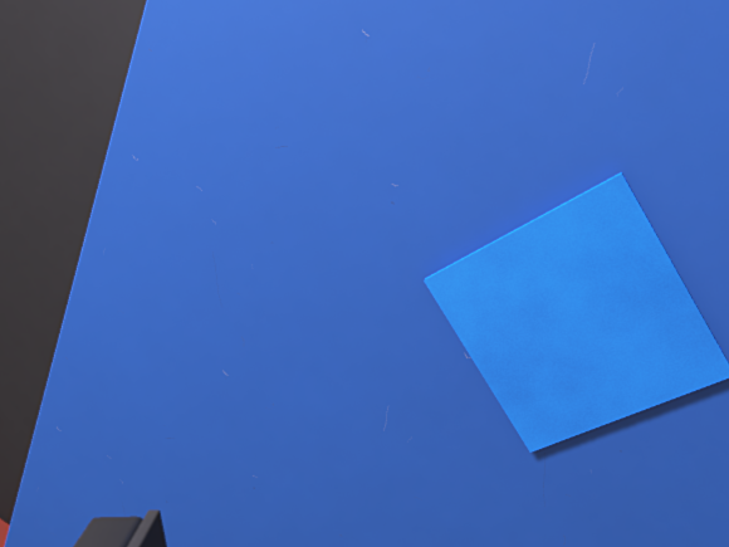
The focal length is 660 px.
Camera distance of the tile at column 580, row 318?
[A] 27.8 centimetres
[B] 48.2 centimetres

A

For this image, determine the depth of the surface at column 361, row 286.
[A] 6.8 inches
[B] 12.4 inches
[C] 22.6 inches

B

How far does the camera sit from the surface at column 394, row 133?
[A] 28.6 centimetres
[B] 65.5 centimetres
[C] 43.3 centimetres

A

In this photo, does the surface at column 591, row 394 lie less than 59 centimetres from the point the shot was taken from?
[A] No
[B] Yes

B

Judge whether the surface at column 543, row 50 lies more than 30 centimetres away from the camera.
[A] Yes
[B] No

B

